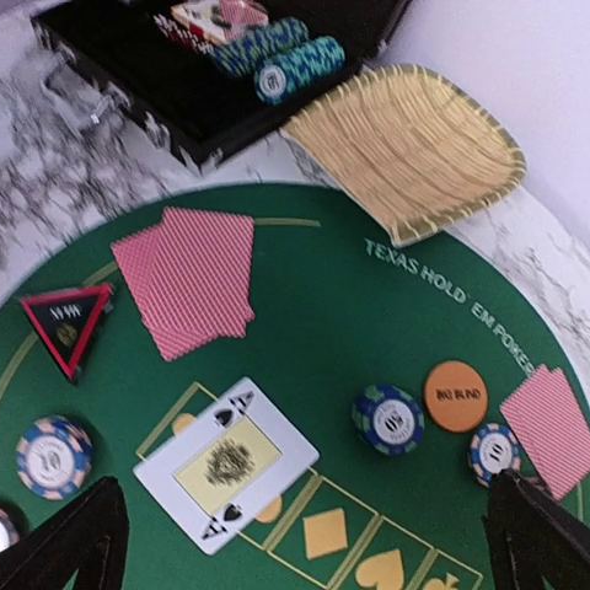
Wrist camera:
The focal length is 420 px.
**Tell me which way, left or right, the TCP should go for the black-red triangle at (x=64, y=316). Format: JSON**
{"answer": "left"}

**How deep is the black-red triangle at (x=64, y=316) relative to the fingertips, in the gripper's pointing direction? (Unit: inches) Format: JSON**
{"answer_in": 5.3}

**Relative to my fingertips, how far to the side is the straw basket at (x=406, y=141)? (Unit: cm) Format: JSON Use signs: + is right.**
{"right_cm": 9.3}

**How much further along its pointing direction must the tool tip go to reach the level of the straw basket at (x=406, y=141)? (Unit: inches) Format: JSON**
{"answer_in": 12.7}

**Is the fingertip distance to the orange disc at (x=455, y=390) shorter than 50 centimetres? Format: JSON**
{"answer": true}

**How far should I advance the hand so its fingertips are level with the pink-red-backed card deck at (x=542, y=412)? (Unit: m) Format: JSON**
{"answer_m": 0.148}

